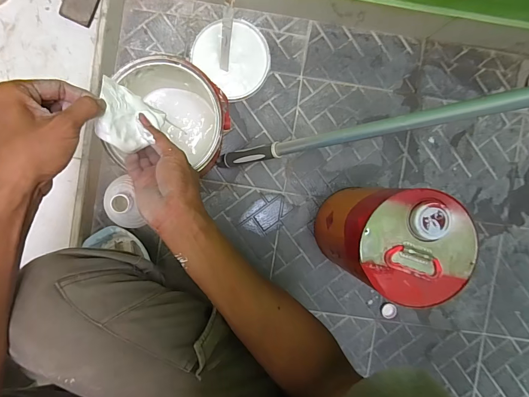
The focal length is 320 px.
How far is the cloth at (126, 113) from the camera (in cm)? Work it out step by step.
Opposite edges: (101, 86), (163, 124)
Real size: about 8.3 cm
Apparent size = sqrt((163 - 101)^2 + (124 - 86)^2) = 73 px
Depth = focal length * real size / apparent size = 320 * 8.3 / 73 = 36.4 cm
